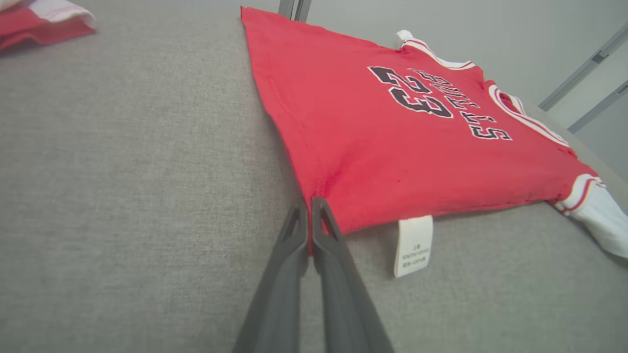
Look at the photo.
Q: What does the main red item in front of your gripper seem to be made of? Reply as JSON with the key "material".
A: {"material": "fabric"}
Q: Is the camera more than 200 millimeters away from pixel (507, 114)? Answer in JSON.
A: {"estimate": true}
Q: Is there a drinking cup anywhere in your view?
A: No, there isn't one.
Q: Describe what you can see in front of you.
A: A red garment with dark lettering and white trim is lying on a grey surface, and the tips of my gripper are at its near edge. A pale label sticks out from the garment's hem. Part of another red and white cloth item shows in the upper left corner.
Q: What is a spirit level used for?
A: It is used to check whether a surface is perfectly horizontal or vertical.
